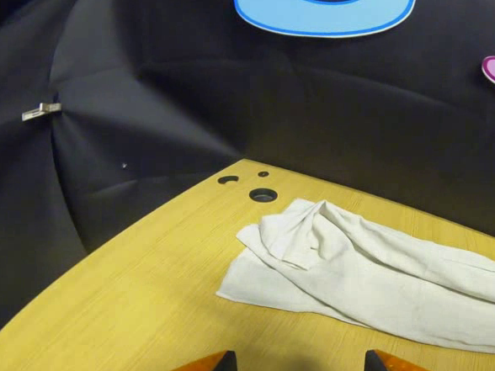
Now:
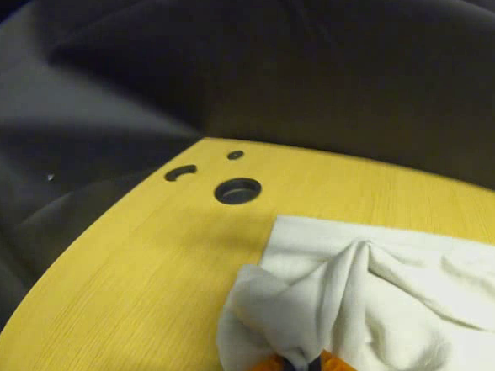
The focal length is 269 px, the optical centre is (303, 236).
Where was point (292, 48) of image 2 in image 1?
[306, 116]
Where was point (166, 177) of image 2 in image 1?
[218, 180]
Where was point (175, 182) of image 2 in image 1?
[224, 184]
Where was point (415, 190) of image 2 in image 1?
[370, 207]
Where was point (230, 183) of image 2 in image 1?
[258, 190]
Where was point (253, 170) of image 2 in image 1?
[274, 185]
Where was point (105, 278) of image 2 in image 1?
[181, 228]
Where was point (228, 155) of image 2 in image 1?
[259, 173]
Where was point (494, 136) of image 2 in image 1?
[424, 175]
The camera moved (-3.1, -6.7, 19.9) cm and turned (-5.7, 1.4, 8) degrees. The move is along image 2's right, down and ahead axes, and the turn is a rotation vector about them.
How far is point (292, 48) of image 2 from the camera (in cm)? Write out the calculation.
Match in image 1: (306, 116)
Lens distortion: too large to triangulate
Estimated depth ~ 20.7 cm
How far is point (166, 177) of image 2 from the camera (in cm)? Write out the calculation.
Match in image 1: (218, 180)
Lens distortion: too large to triangulate
Estimated depth ~ 30.4 cm
